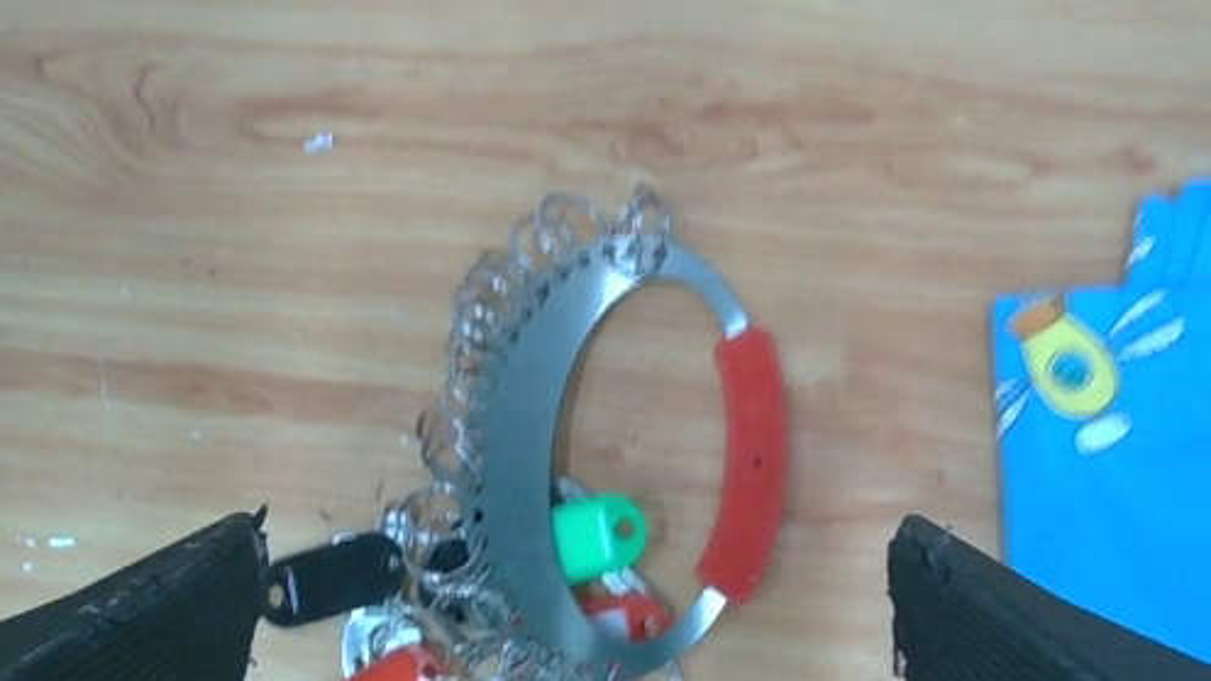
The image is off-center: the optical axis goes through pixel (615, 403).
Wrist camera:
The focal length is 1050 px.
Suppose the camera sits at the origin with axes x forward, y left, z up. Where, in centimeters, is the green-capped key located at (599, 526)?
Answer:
(29.9, 0.5, -3.5)
